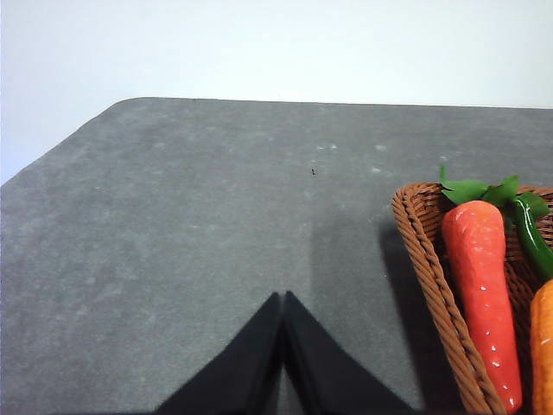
more remote of pixel x=381, y=258 and pixel x=305, y=97: pixel x=305, y=97
pixel x=481, y=348 depth estimate: 22.5cm
which farther pixel x=135, y=106 or pixel x=308, y=286: pixel x=135, y=106
camera-to-pixel x=158, y=279 distance: 31.5cm
camera range to pixel x=525, y=330: 25.8cm
true distance pixel x=308, y=286 to pixel x=305, y=97: 48.5cm
